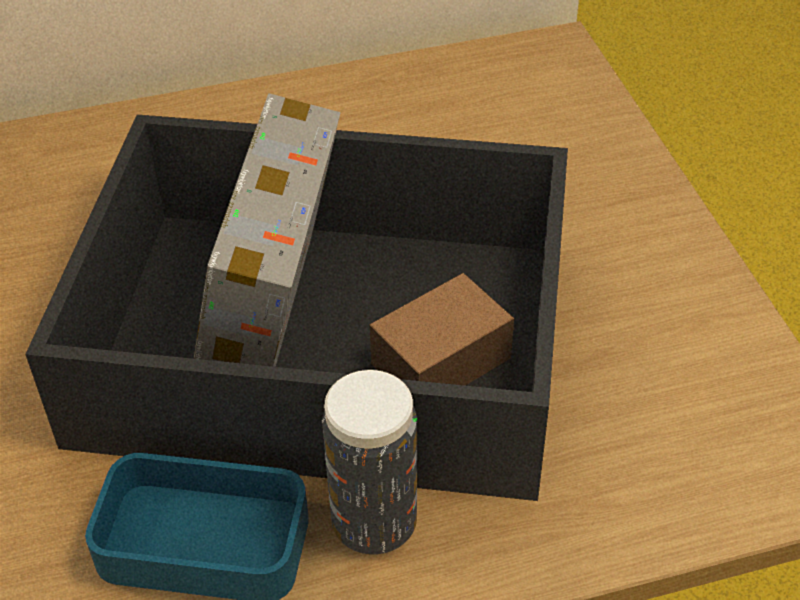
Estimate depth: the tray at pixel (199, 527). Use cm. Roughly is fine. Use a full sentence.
The tray at pixel (199, 527) sits 98 cm from the camera.

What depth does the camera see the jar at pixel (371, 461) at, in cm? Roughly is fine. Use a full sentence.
From the viewpoint of this photo, the jar at pixel (371, 461) is 87 cm away.

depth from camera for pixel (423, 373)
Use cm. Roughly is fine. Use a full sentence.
The range from the camera to pixel (423, 373) is 102 cm.

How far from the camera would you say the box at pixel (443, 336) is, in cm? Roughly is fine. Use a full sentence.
From the viewpoint of this photo, the box at pixel (443, 336) is 104 cm away.

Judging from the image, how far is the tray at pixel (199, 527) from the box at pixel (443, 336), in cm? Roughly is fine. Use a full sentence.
The distance of the tray at pixel (199, 527) from the box at pixel (443, 336) is about 25 cm.

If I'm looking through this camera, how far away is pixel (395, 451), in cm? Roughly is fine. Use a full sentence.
The distance from the camera to pixel (395, 451) is 87 cm.

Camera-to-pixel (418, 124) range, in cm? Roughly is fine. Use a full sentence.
Along the camera's viewing axis, pixel (418, 124) is 133 cm out.

